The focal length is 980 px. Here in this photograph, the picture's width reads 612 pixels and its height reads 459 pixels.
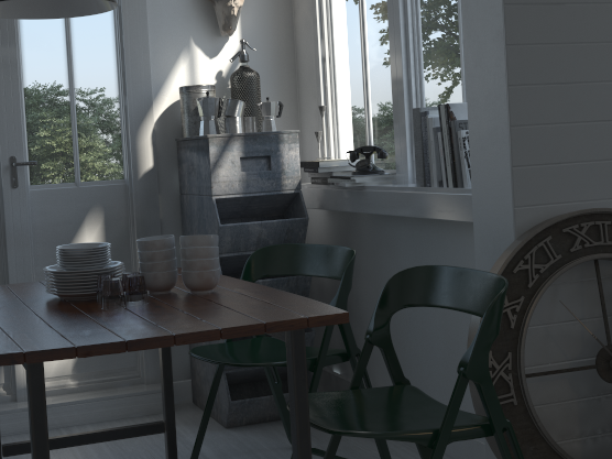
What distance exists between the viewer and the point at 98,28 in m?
5.39

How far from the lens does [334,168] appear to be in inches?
200

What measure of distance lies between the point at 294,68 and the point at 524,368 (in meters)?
2.83

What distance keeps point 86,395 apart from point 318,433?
1.33 m

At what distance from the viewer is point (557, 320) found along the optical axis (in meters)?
3.75

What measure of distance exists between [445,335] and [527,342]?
0.84 m

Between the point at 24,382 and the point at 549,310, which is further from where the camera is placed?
the point at 24,382

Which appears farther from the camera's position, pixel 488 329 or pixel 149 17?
pixel 149 17

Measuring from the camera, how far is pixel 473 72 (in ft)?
12.5

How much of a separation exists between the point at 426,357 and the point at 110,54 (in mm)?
2416

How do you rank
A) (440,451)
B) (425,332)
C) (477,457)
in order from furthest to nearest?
(425,332), (477,457), (440,451)

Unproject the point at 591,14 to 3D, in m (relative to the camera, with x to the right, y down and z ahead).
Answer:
(1.07, -0.81, 3.75)

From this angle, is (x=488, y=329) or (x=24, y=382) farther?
(x=24, y=382)

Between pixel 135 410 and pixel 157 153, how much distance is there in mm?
1437

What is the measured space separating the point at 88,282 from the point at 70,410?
197 cm

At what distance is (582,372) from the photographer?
3.81 metres

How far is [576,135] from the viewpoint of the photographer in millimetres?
3746

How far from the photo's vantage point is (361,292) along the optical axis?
527cm

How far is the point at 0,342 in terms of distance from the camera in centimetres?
274

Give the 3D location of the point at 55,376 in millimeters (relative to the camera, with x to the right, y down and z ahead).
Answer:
(-1398, 825, 5394)

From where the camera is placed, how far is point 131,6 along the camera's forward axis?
538 centimetres

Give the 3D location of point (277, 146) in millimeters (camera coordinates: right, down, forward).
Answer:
(-148, -432, 5101)

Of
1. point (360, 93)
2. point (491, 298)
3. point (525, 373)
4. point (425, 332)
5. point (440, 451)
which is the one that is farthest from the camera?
point (360, 93)
